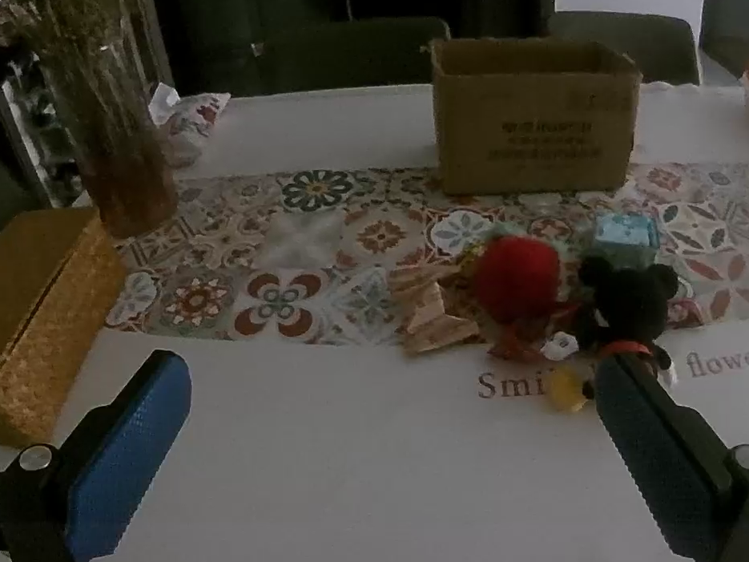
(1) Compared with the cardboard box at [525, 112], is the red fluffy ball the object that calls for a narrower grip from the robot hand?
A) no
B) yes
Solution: B
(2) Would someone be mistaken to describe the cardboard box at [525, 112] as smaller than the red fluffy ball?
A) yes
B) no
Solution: A
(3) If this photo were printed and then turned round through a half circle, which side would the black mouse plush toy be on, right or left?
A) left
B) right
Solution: A
